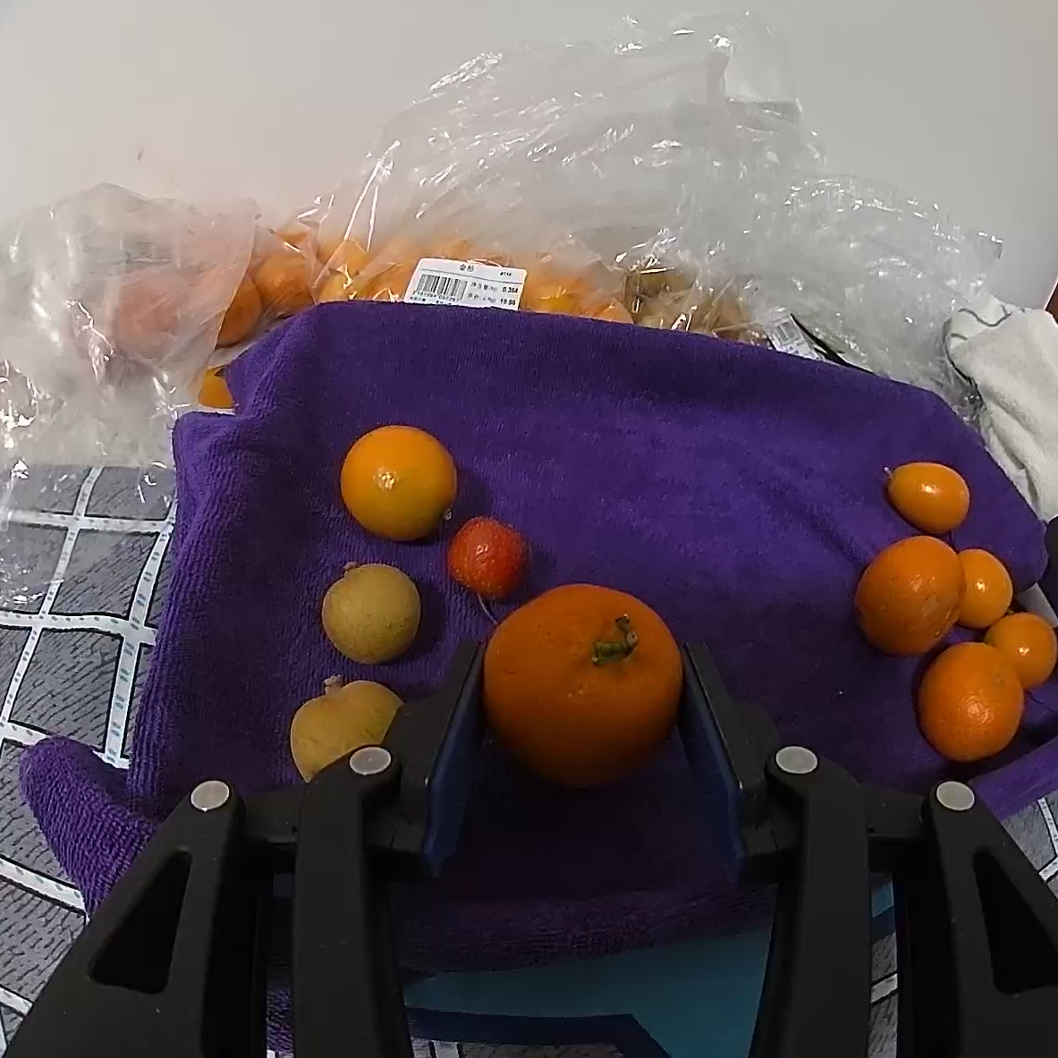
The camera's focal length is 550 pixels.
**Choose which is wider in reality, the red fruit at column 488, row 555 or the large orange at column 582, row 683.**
the large orange

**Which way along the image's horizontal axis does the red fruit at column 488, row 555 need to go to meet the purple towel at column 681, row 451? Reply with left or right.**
right

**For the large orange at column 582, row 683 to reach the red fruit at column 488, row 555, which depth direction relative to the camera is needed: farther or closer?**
farther

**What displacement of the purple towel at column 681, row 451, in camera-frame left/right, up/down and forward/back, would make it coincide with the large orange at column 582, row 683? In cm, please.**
4.1 cm to the left, 5.6 cm down, 12.9 cm back

